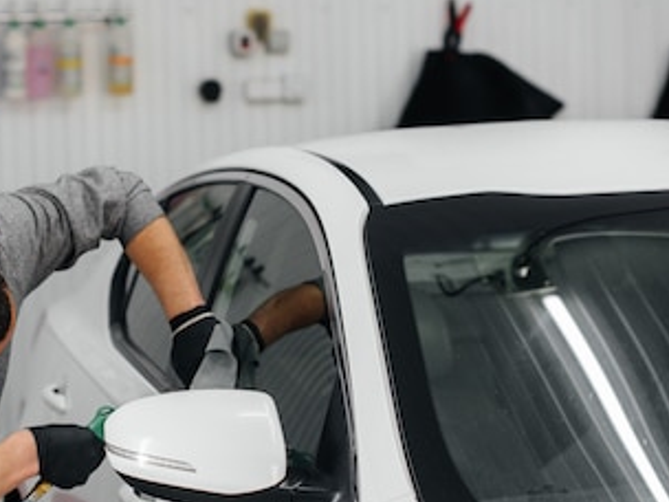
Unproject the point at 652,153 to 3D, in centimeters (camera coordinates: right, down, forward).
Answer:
(48, -15, 275)

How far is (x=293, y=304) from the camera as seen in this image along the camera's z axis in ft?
8.47

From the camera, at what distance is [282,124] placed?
19.7 feet

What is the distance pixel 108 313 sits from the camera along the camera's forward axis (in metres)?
3.40

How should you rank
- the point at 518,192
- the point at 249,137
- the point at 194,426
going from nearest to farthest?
the point at 194,426
the point at 518,192
the point at 249,137

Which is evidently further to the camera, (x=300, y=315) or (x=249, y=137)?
(x=249, y=137)

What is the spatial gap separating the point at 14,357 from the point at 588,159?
3610 mm

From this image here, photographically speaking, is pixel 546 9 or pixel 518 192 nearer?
pixel 518 192

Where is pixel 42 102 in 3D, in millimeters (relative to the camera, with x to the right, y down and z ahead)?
(-942, -480, 5828)

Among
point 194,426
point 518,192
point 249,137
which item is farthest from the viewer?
point 249,137

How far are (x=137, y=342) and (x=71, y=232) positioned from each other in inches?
9.5

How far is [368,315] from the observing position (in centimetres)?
230

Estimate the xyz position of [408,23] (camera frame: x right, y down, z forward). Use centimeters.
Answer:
(24, -76, 604)

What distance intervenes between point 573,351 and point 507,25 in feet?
13.0

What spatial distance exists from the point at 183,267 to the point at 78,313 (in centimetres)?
65

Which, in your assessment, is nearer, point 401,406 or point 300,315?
point 401,406

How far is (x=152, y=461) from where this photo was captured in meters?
2.12

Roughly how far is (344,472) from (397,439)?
9cm

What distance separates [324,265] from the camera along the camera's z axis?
247 centimetres

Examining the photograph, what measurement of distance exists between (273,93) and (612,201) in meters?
3.49

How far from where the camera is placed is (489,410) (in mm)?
2193

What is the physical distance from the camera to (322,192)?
264 cm

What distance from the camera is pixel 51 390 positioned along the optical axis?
3.40m
